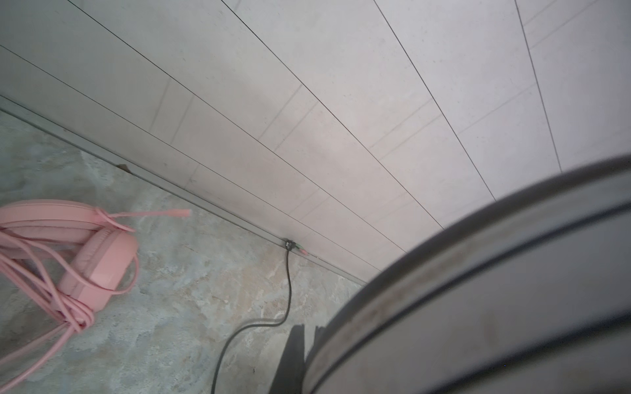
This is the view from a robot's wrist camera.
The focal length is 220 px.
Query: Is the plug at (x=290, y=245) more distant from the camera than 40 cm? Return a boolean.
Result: true
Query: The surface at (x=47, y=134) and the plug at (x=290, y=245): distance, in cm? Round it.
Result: roughly 51 cm
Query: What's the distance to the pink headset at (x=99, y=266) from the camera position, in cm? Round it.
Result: roughly 25 cm
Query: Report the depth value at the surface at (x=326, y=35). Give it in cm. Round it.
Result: roughly 31 cm
